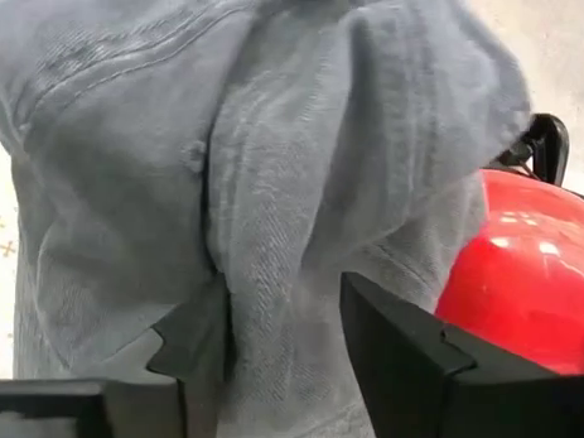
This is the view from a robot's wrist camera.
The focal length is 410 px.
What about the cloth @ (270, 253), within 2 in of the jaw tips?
yes
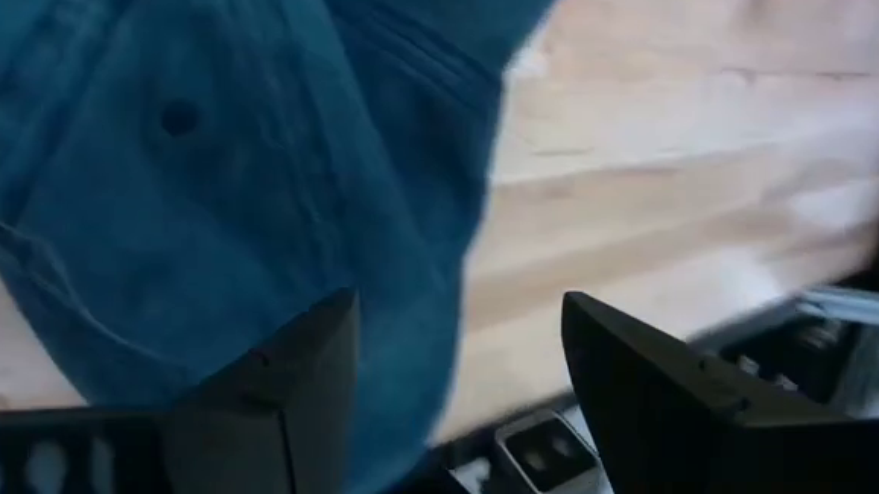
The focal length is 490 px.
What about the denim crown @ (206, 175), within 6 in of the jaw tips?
yes
